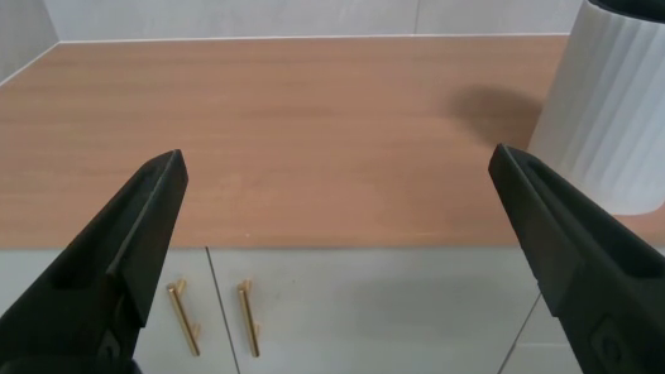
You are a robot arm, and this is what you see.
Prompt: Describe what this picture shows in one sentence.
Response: Two black gripper fingers frame a mostly bare wooden countertop with a white ridged cylindrical object at the right, above pale cabinet fronts with gold-coloured handles.

Prompt: Pixel [608, 130] or pixel [425, 169], which one's closer?
Response: pixel [608, 130]

Prompt: Estimate how far from the lens pixel [250, 373] is. (Unit: m) Just the number.
Response: 0.656

Prompt: Between the point at pixel [632, 91] and pixel [153, 351], which is nearer the lens?
Response: point at pixel [632, 91]

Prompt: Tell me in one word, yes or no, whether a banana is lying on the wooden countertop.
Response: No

